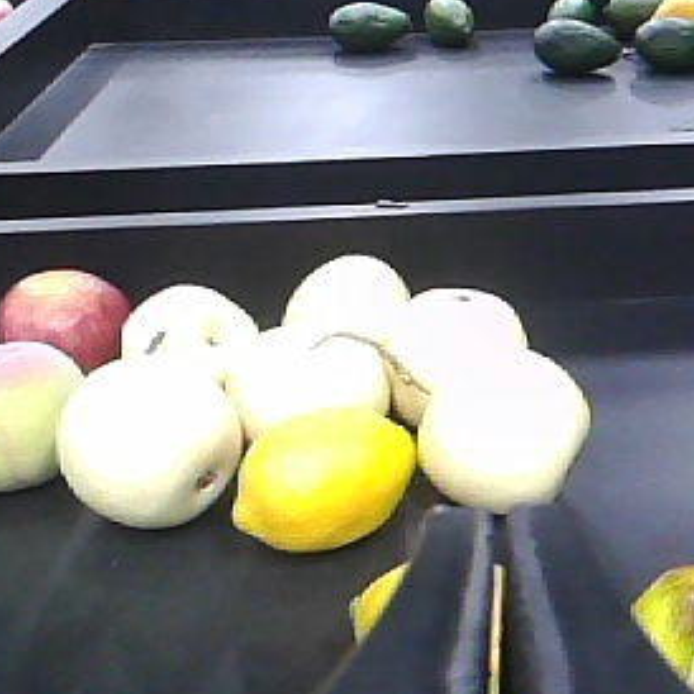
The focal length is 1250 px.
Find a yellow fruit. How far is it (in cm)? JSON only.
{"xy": [322, 479], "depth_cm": 57.4}
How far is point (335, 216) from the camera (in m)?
0.82
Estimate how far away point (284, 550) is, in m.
0.60
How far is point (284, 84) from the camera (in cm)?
138.2
